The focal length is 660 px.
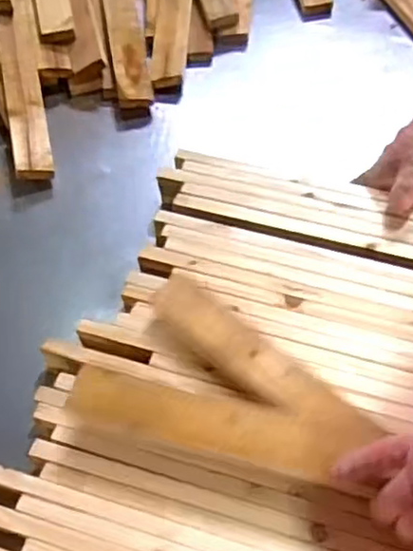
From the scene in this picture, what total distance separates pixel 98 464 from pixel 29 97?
0.536 metres

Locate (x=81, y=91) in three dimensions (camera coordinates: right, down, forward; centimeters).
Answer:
(-17.8, -25.8, 96.5)

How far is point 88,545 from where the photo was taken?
0.560 metres

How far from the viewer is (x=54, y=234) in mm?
838

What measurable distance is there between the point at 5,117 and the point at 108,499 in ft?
1.856

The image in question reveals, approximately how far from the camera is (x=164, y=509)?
571mm

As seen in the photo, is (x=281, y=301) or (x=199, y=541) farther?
(x=281, y=301)

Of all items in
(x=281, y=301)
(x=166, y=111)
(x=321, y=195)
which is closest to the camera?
(x=281, y=301)

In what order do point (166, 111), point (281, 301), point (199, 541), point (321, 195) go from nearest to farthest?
point (199, 541)
point (281, 301)
point (321, 195)
point (166, 111)

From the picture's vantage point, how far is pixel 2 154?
90.7 cm

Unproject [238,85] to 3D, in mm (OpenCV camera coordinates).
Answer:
(46, -268, 965)

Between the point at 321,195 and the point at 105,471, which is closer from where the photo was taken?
the point at 105,471

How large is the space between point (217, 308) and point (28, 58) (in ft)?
1.668

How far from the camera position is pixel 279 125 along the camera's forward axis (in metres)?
0.910

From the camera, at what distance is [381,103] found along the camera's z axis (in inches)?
35.60

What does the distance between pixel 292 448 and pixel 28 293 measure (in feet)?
1.293

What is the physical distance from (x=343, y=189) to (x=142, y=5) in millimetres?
495

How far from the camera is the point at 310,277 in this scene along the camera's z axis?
2.345 feet

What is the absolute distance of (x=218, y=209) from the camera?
765mm

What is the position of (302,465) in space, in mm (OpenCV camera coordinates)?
(83, 165, 556)

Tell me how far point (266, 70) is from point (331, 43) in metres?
0.110

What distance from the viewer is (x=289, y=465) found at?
0.557m

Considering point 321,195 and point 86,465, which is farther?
point 321,195
